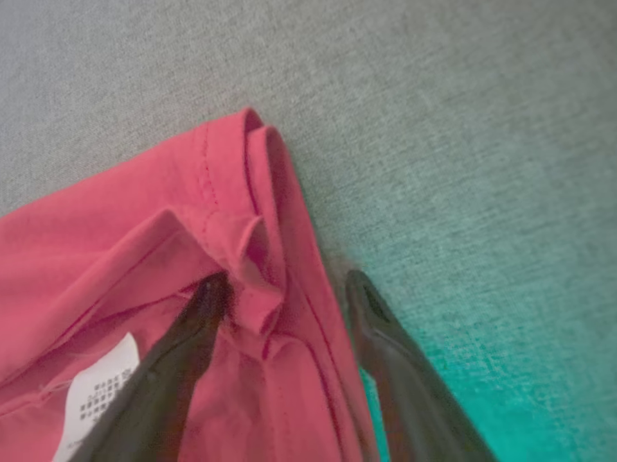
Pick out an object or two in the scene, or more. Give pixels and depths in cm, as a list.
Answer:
- garment (60, 269): 11.3 cm

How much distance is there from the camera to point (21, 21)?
0.194 m

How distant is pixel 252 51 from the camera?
0.388ft

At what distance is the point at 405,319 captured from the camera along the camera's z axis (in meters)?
0.090

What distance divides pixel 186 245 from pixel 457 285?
0.266 ft

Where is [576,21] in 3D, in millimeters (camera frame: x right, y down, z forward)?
(71, -56, 90)

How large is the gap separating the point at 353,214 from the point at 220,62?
0.079 metres

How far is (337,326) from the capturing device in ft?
0.302

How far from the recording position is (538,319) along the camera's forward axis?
0.081 meters

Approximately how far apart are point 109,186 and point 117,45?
7.8cm

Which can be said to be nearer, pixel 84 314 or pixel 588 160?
pixel 588 160

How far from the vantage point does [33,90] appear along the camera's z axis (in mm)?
162

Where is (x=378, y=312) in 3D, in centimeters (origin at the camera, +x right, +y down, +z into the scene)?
(1.9, 2.2, 8.6)

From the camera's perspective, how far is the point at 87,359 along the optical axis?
0.354 feet

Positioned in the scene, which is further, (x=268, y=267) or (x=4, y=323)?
(x=4, y=323)

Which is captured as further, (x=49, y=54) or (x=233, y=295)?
(x=49, y=54)

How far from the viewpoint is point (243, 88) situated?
0.116 meters

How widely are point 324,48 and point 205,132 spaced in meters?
0.049
